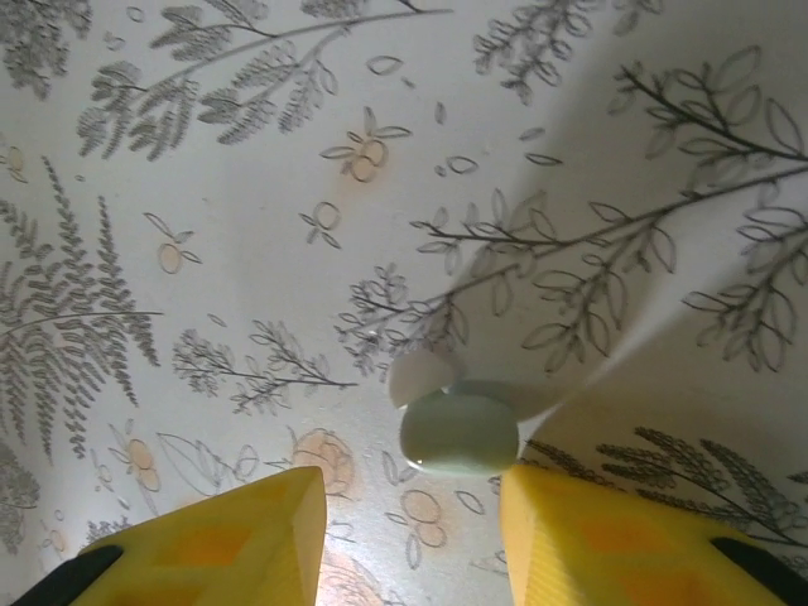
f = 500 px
If the camera pans right, does the fern-printed desk cloth at x=265, y=198 leave the frame earlier or later than whatever is at the centre right now? Earlier.
Which direction, left or right, would you tug the fern-printed desk cloth at x=265, y=198 to get it nearer the middle of the image? Right.
